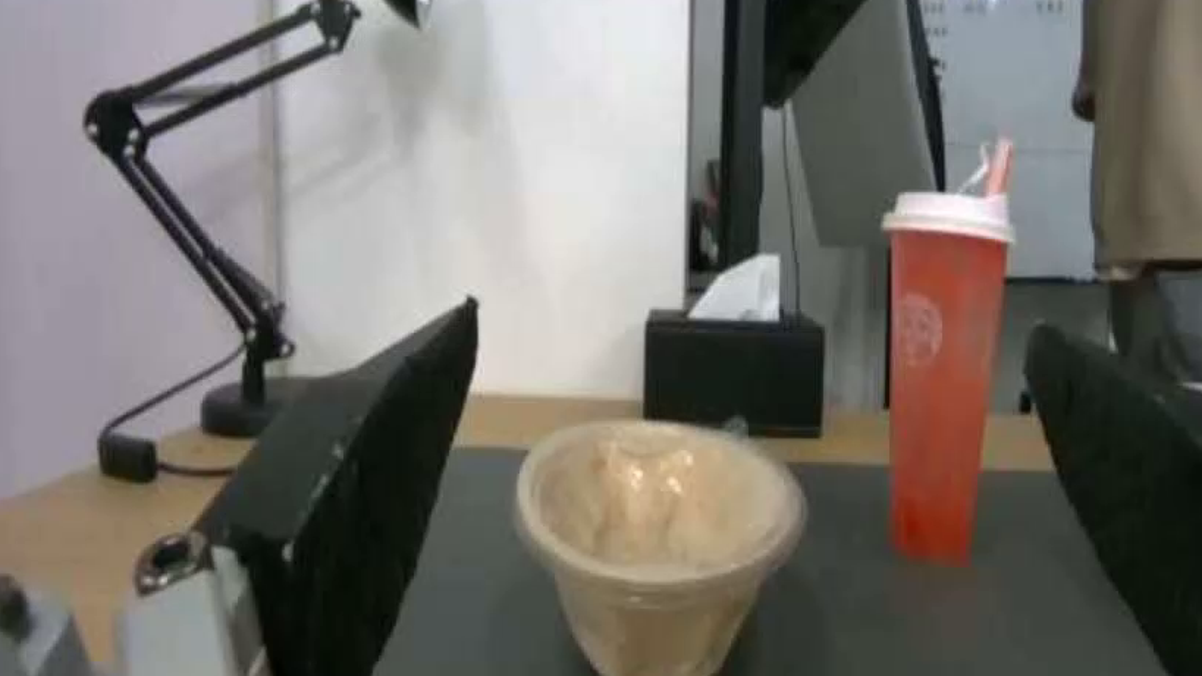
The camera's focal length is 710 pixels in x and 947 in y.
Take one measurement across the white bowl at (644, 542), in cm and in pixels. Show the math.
Physical span ≈ 14.0 cm
Edges: (521, 468), (751, 607)
Span in pixels = √((751 - 521)² + (607 - 468)²) = 269 px
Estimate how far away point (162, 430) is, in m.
0.911
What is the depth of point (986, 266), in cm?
45.8
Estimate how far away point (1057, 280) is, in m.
2.699
